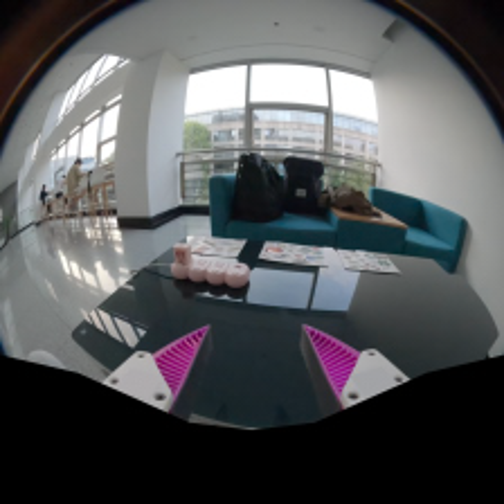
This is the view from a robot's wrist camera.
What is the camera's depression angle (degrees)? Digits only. 23
